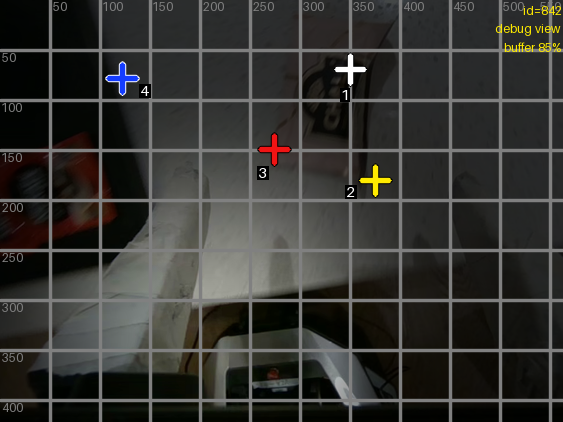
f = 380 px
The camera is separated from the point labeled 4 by 257 millimetres.
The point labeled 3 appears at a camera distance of 236 millimetres.
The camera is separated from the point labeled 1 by 212 millimetres.
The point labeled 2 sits 223 millimetres from the camera.
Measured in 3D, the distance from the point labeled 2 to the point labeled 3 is 64 millimetres.
